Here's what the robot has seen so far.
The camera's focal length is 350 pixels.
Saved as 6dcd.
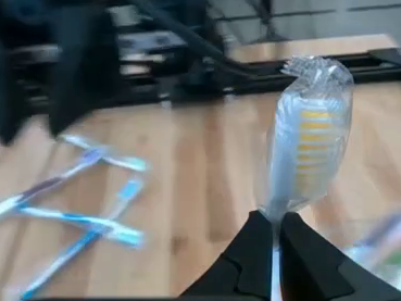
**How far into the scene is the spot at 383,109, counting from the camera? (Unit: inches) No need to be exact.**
22 inches

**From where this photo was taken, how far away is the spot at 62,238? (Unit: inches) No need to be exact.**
17 inches

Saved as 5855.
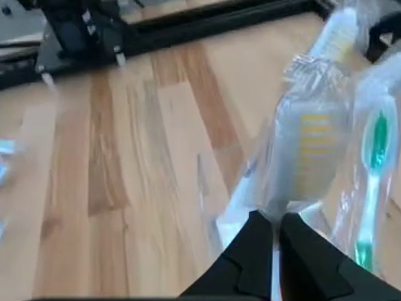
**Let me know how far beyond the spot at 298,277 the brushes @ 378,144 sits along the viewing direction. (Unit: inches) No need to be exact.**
2 inches

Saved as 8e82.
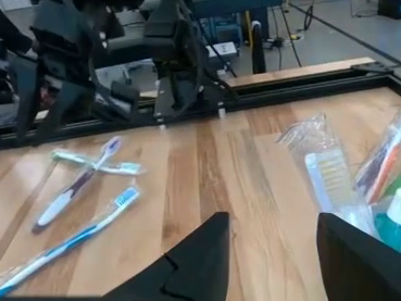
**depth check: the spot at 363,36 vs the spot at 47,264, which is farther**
the spot at 363,36

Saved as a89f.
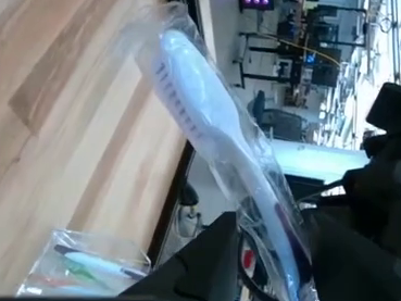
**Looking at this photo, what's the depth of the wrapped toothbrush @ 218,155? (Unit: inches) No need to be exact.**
4 inches

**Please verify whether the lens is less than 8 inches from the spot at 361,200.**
yes

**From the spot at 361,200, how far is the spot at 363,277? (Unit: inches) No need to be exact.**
4 inches

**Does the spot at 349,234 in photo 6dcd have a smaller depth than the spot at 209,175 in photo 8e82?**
yes

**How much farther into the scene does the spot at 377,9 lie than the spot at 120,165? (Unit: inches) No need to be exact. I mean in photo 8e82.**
164 inches

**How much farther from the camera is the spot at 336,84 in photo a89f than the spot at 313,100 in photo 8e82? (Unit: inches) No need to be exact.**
175 inches

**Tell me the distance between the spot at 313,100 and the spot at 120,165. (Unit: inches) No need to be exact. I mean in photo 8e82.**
14 inches

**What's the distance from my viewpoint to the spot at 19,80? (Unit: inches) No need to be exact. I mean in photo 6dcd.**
9 inches

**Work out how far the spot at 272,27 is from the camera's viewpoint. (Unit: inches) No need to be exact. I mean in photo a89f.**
217 inches

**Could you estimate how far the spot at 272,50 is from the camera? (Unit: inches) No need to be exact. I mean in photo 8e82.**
146 inches

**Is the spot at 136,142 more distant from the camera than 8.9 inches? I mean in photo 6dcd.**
yes

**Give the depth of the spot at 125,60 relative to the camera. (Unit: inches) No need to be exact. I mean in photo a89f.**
16 inches

